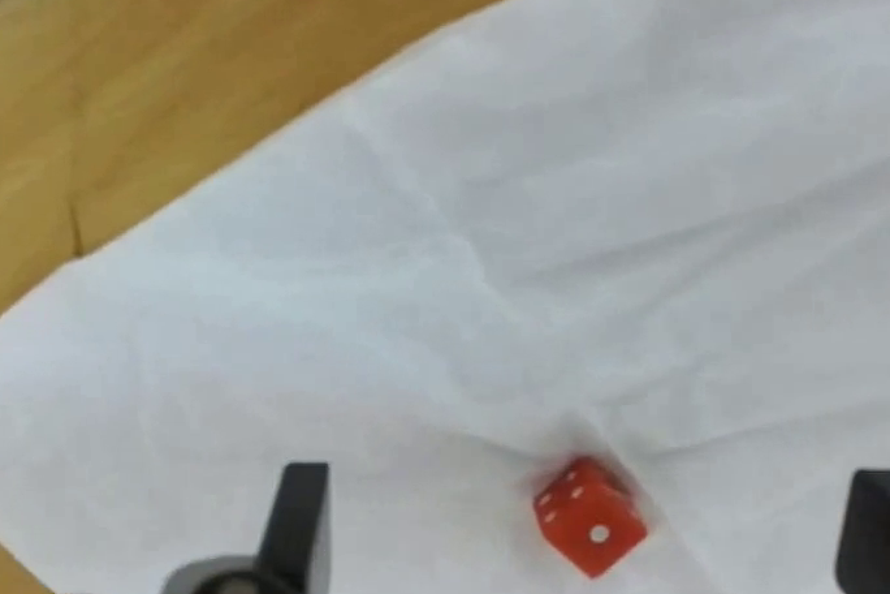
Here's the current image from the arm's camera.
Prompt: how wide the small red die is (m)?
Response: 0.018 meters

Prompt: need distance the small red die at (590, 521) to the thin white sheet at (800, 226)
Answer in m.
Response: 0.067 meters

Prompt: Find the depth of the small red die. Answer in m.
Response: 0.184 meters

